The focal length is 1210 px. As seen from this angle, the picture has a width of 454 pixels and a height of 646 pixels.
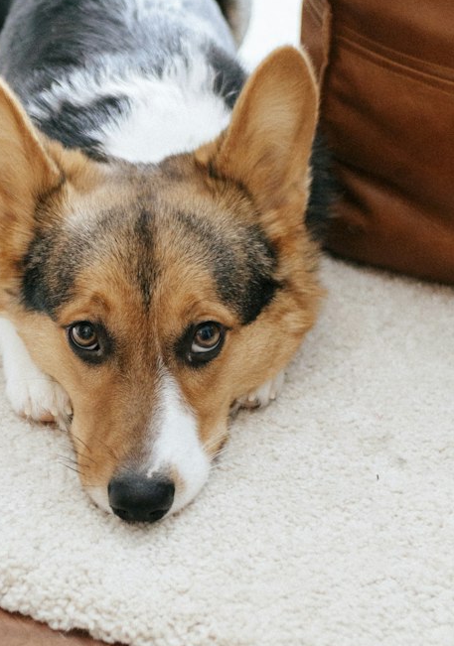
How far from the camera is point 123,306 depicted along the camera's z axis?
1.63m

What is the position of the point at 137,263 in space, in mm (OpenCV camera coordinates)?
(-122, -81, 1642)

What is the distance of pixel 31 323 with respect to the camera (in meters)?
1.76

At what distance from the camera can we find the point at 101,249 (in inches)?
65.5

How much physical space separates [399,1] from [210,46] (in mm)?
391

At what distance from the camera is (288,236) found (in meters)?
1.85

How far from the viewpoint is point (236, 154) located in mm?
1765

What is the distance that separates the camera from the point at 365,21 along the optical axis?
209 cm

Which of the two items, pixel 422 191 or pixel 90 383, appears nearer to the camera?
pixel 90 383

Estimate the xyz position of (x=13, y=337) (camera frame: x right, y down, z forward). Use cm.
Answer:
(-34, 2, 191)

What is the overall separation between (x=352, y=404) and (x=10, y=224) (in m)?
0.60

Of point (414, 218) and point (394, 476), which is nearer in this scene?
point (394, 476)

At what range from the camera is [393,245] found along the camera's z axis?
2.22m

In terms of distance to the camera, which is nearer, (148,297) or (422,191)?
(148,297)

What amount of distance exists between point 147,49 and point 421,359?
0.73m

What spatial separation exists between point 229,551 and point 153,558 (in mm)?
100

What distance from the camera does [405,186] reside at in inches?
85.0

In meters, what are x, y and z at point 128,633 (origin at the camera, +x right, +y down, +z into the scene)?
(-0.12, 0.37, 1.46)

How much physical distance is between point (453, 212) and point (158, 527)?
827 mm

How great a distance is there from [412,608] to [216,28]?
53.1 inches

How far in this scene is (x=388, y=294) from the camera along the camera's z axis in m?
2.22
